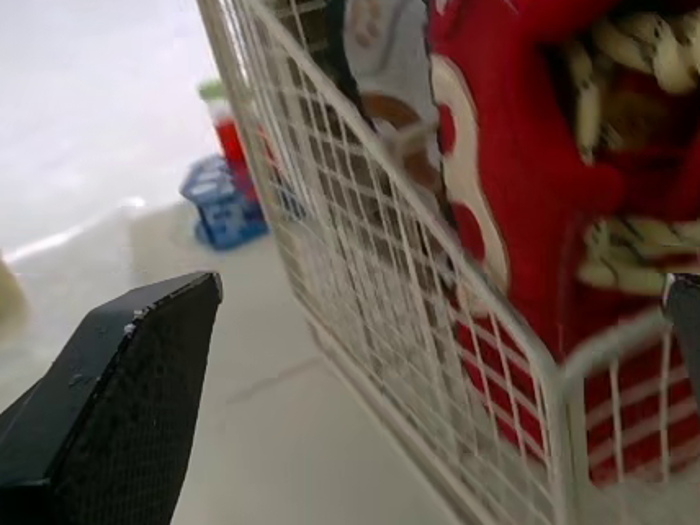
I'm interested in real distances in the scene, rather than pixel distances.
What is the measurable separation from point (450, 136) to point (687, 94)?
0.153ft

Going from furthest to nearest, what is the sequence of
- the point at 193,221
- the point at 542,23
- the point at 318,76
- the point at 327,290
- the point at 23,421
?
the point at 193,221 > the point at 327,290 > the point at 318,76 > the point at 542,23 > the point at 23,421

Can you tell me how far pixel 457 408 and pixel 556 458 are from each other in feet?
0.230

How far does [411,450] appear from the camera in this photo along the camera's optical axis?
0.262 meters

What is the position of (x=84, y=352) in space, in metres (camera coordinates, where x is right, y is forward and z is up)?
(-0.029, 0.071, -0.010)

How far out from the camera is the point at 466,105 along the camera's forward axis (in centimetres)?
12.6

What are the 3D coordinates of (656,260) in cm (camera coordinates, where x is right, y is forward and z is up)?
(6.0, 12.2, 0.0)

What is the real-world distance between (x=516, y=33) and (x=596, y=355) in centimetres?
6.5

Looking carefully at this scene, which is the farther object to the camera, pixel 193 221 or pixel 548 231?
pixel 193 221

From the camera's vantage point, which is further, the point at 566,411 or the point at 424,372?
the point at 424,372

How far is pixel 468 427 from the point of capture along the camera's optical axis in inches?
8.10

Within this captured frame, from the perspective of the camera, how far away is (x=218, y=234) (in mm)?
537

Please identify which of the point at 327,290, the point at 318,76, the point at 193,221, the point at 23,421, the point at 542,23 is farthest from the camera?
the point at 193,221

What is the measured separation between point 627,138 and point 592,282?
0.029 m

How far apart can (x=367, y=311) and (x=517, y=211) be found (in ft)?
0.425

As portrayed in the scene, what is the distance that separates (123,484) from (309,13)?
0.190 meters

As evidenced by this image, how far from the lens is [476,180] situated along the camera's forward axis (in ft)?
0.426

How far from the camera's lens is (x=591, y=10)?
97mm

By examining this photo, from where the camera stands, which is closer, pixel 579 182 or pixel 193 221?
pixel 579 182

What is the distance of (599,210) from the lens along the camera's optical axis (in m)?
0.112

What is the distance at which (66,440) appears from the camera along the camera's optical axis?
61mm

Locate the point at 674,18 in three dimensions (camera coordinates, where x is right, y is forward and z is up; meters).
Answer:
(0.056, 0.107, 0.042)

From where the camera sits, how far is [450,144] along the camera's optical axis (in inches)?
5.41
